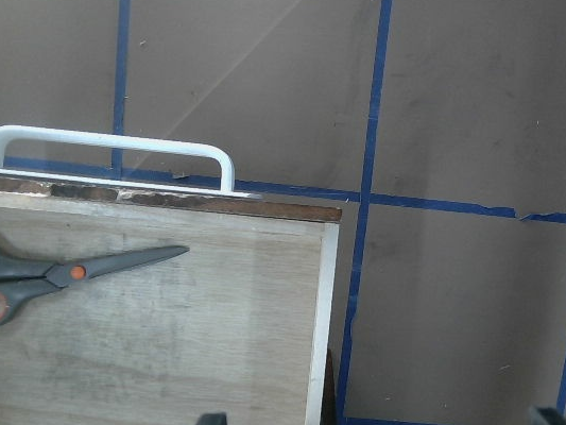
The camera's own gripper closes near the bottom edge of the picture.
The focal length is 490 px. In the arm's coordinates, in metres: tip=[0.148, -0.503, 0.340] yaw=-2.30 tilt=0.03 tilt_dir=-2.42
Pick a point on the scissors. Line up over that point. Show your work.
Scissors: at (22, 281)
Spot straight below the gripper: (342, 265)
Error right in the picture ≈ -0.234 m
Error up in the picture ≈ 0.015 m, ignoring height (the point only appears below the landing spot because of the viewpoint)
Picture right, in the arm's axes = (cos(yaw), sin(yaw)) = (cos(-2.30), sin(-2.30)) = (-0.666, -0.746)
Picture up, in the arm's axes = (-sin(yaw), cos(yaw)) = (0.746, -0.666)
Move = error right · picture right + error up · picture up = -0.234 · (-0.666, -0.746) + 0.015 · (0.746, -0.666) = (0.167, 0.165) m
Goal = tip + move = (0.148, -0.503) + (0.167, 0.165) = (0.315, -0.338) m
Distance to move = √(0.167² + 0.165²) = 0.235 m
Lined up before the move (within 0.02 m)? 0.235 ≥ 0.02, so no
